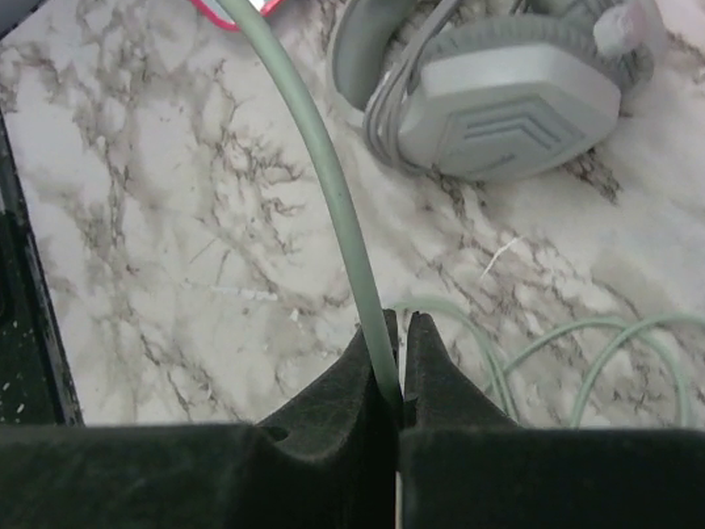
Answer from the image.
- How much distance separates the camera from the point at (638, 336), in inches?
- 11.1 inches
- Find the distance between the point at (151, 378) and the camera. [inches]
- 16.5 inches
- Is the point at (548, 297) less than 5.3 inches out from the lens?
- no
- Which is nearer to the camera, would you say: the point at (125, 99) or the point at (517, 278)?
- the point at (517, 278)
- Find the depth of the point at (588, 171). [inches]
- 12.6 inches
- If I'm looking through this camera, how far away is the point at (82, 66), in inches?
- 22.5 inches
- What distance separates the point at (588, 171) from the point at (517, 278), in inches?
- 3.0 inches
